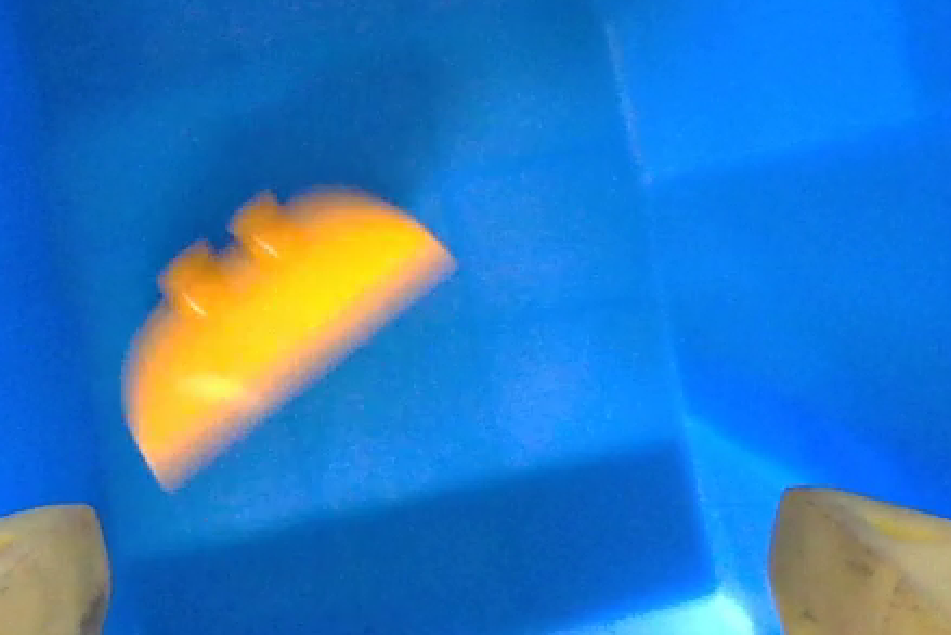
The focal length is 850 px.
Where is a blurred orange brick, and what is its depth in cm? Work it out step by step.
Location: (276, 326)
Edges: (125, 413), (390, 206)
Apparent size = √((390 - 125)² + (413 - 206)²) = 336 px
Physical size ≈ 6.3 cm
Distance = focal length · physical size / apparent size = 850 · 6.3 / 336 = 15.9 cm
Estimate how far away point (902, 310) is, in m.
0.101
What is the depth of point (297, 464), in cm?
18.1
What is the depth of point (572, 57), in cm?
18.8
